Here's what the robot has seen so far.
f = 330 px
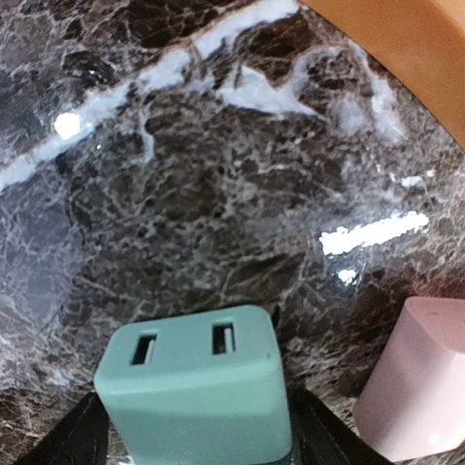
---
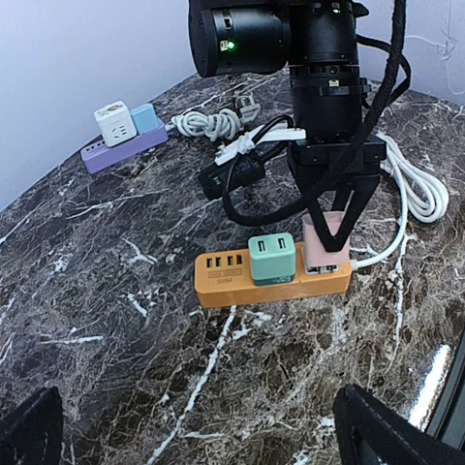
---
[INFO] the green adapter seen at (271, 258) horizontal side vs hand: right
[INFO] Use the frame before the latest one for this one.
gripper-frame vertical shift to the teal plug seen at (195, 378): up: 3.7 centimeters
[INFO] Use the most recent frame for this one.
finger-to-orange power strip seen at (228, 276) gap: 23.6 centimeters
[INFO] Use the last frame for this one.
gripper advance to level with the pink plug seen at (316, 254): 19.2 centimeters
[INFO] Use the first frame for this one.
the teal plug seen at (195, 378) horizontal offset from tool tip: left: 0.2 centimeters
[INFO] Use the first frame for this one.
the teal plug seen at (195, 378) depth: 6.1 centimeters
